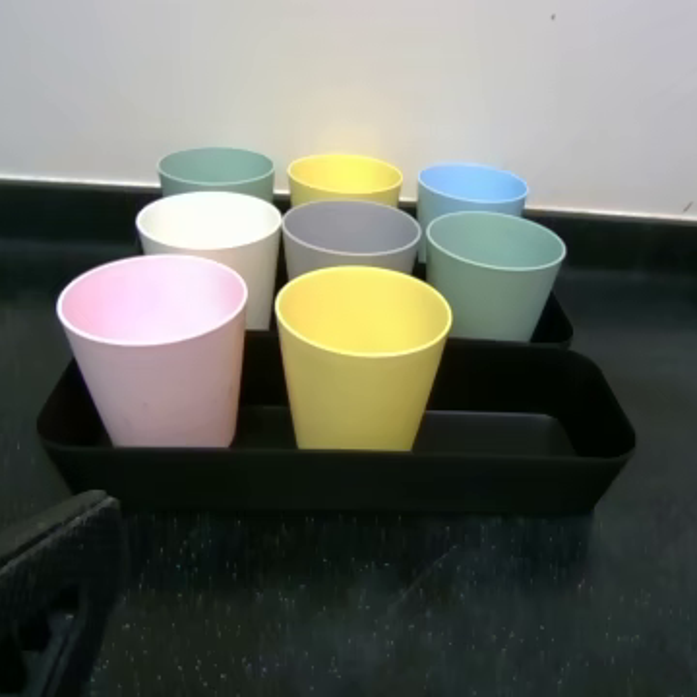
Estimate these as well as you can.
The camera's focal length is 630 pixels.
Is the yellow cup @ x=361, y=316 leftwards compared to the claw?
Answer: Yes.
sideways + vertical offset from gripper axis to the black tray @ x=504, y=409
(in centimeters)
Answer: 4.9 right, 11.2 down
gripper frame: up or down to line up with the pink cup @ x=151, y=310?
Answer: down
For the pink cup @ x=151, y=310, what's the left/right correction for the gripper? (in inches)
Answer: 4.8 left
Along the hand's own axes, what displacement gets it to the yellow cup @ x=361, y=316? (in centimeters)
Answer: 2.7 left, 4.6 down, 20.5 forward
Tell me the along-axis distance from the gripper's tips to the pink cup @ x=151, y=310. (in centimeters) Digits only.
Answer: 18.8
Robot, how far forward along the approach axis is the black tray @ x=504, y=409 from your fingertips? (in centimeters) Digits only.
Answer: 23.2
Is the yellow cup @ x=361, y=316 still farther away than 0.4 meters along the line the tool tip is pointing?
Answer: No.
